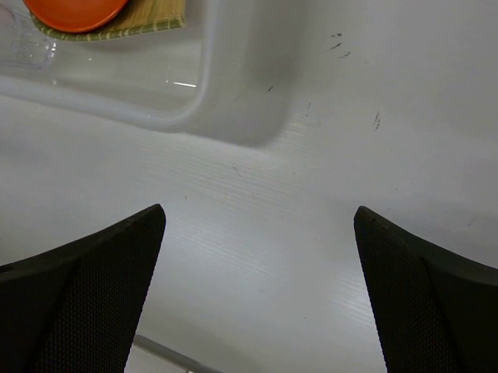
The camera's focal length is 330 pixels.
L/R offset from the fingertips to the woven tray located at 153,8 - left by 4.8 in
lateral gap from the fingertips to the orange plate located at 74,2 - left by 8.5 in
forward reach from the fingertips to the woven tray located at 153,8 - 10.6 in
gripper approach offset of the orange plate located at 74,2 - 11.5 in
